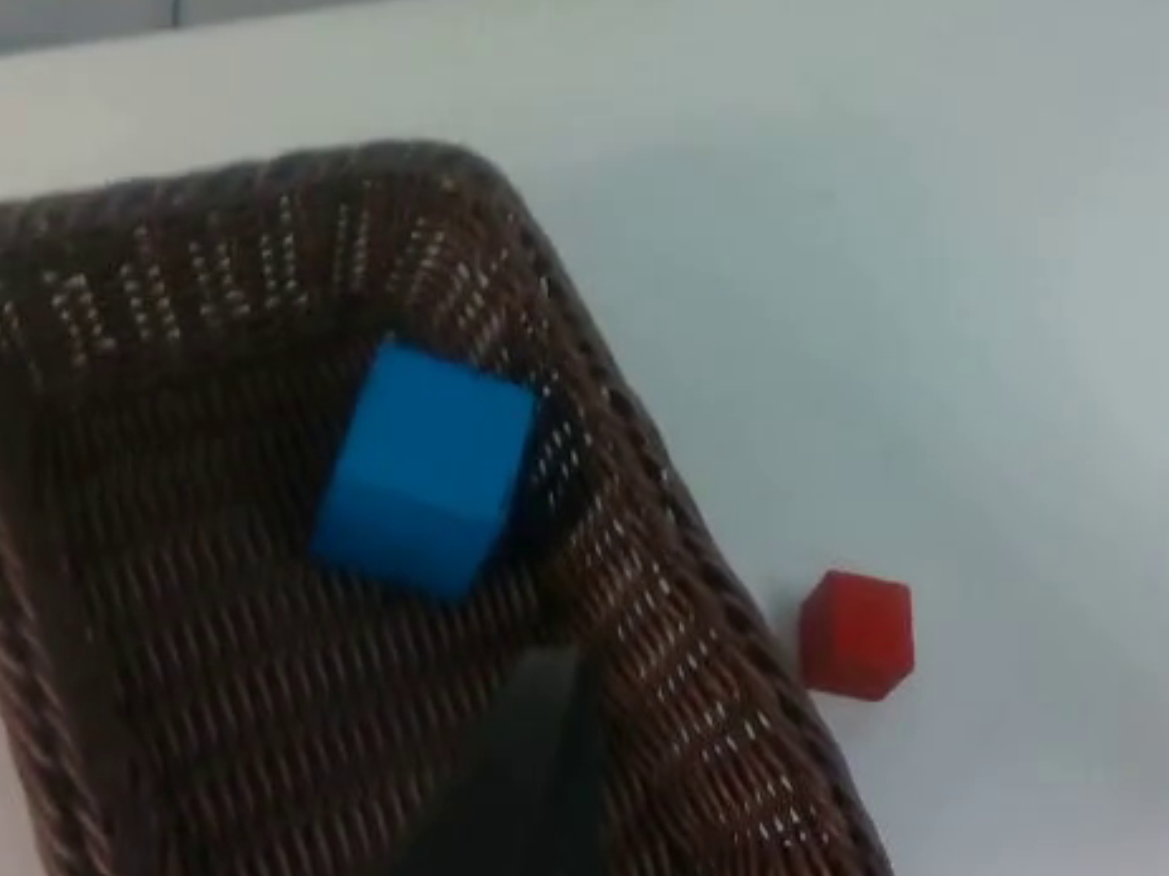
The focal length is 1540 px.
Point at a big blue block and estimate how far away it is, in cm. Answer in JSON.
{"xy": [425, 468], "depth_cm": 43.9}
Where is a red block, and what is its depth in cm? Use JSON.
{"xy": [857, 629], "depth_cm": 49.3}
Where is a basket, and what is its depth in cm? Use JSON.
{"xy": [130, 703], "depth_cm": 43.5}
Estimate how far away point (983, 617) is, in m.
0.547
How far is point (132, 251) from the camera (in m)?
0.464
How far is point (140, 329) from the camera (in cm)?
48.3
